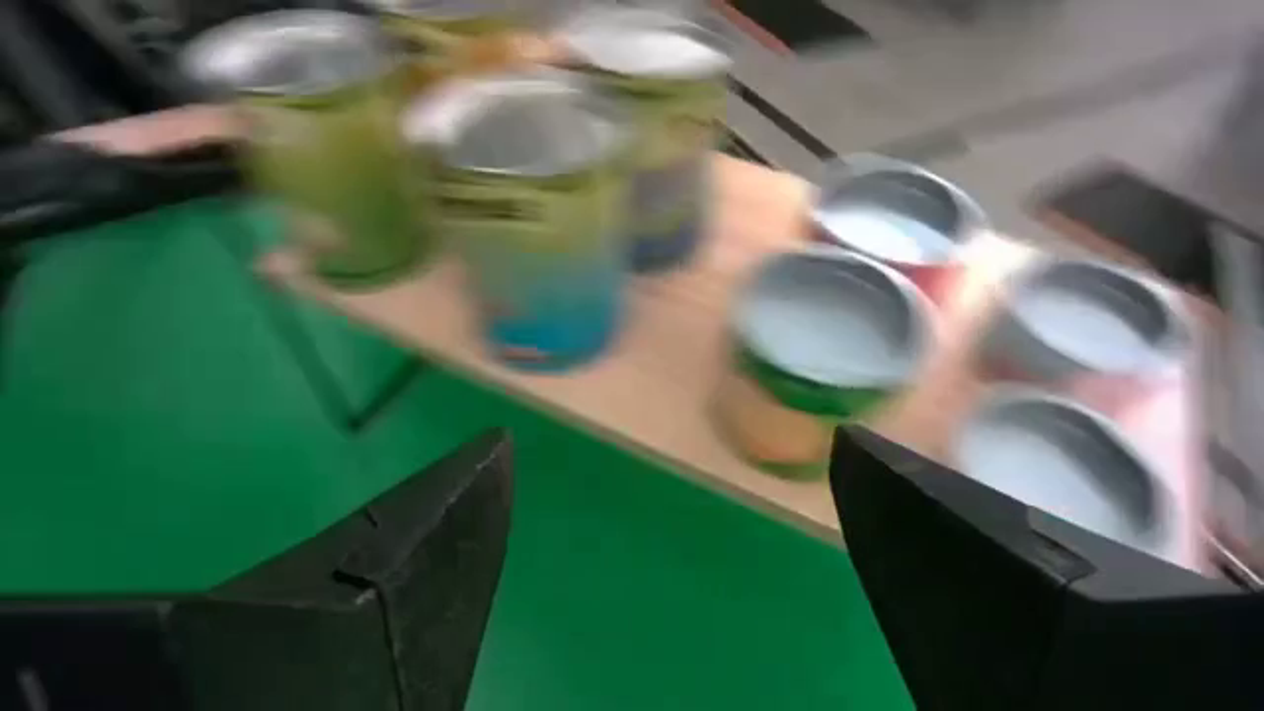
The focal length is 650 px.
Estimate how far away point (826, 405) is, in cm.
20.7
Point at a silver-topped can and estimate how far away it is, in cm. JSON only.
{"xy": [652, 56], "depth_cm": 25.9}
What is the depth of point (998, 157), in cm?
212.1
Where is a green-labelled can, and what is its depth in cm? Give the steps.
Position in the image: (832, 316)
Edges: (729, 441), (886, 266)
Apparent span = √((886 − 729)² + (441 − 266)²) = 235 px
Real span ≈ 8.4 cm
Distance from the camera = focal length × real span ÷ apparent span = 650 × 8.4 ÷ 235 = 23.2 cm
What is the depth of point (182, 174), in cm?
59.9
